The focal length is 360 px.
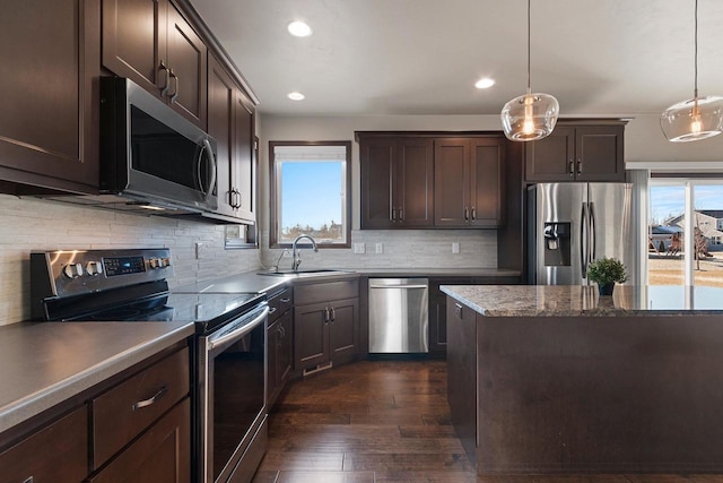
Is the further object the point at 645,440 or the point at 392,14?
the point at 392,14

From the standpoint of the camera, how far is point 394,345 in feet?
11.3

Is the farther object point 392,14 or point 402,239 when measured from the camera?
point 402,239

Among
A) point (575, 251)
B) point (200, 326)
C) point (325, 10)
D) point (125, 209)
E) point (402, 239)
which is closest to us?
point (200, 326)

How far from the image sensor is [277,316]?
8.13 feet

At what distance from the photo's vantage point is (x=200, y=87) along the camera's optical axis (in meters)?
1.87

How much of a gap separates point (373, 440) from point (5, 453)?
71.6 inches

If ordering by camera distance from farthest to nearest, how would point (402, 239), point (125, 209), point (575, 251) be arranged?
point (402, 239) > point (575, 251) > point (125, 209)

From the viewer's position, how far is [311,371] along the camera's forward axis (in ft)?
10.2

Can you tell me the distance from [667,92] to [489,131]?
1623 mm

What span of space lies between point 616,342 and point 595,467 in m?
0.62

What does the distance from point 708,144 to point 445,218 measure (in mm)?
3090

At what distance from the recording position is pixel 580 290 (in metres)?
2.25

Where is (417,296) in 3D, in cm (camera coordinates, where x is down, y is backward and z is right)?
(54, -345, 54)

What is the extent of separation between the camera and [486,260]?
4008mm

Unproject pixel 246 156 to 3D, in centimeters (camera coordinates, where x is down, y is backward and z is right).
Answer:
(-62, -260, -83)

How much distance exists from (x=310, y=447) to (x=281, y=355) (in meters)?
0.73

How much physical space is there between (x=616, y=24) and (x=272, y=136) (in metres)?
3.13

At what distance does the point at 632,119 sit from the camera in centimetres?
361

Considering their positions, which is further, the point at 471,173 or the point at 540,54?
the point at 471,173

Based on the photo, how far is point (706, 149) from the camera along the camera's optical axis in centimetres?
395

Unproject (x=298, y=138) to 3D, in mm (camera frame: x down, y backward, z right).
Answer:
(-1148, -3986, -700)

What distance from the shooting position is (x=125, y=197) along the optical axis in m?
1.29
